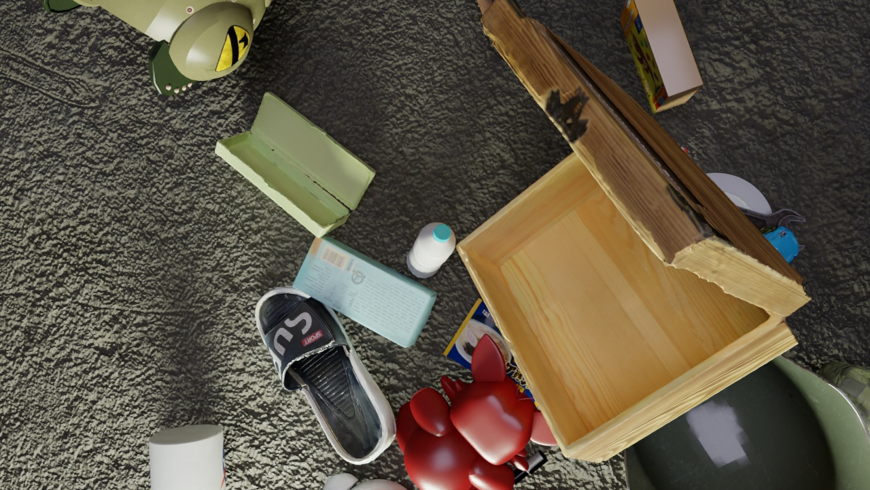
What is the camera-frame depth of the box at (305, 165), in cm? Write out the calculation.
Edges: (238, 134), (345, 222)
Real size parallel to the image plane: about 17.9 cm
Size in the image = sqrt((345 - 238)^2 + (222 - 134)^2) = 139 px
Focal length: about 620 px
Depth = focal length * real size / size in the image = 620 * 17.9 / 139 = 79.8 cm
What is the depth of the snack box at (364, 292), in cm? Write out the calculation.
Edges: (304, 259), (425, 323)
Real size parallel to the image plane: about 17.7 cm
Size in the image = sqrt((425 - 304)^2 + (323 - 259)^2) = 137 px
Depth = focal length * real size / size in the image = 620 * 17.7 / 137 = 80.1 cm
